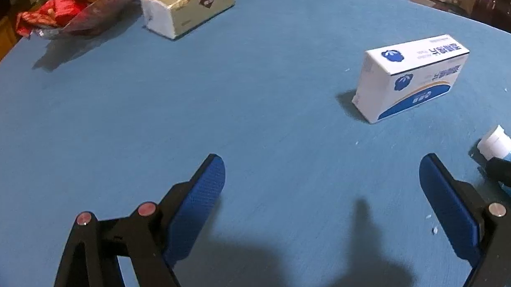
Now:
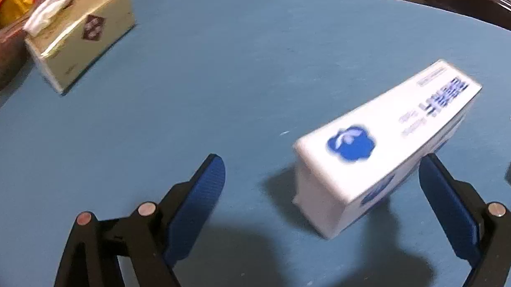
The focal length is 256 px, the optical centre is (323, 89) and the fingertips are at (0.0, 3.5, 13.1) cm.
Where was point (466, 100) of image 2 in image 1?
[457, 54]
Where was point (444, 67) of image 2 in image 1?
[447, 37]
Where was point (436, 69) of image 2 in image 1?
[442, 38]
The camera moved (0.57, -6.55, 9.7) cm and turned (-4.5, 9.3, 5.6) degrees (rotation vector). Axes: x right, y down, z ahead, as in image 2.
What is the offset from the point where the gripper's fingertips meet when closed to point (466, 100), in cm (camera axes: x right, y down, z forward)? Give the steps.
Same point in image 1: (457, 54)
Lens distortion: too large to triangulate
Estimated depth ≈ 11.7 cm
Right of the camera ≈ 7.4 cm
Down from the camera ≈ 0.6 cm
From the fingertips = (right, down, depth) − fingertips = (7.4, 0.6, 11.7) − (0.0, 3.5, 13.1) = (7.4, -2.9, -1.4) cm
Between the fingers? no
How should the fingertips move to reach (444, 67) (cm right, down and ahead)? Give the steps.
Same point in image 1: (447, 37)
Lens distortion: too large to triangulate
Estimated depth ≈ 13.4 cm
Right of the camera ≈ 6.9 cm
Down from the camera ≈ -1.3 cm
From the fingertips = (right, down, depth) − fingertips = (6.9, -1.3, 13.4) − (0.0, 3.5, 13.1) = (6.9, -4.8, 0.3) cm
Between the fingers? no
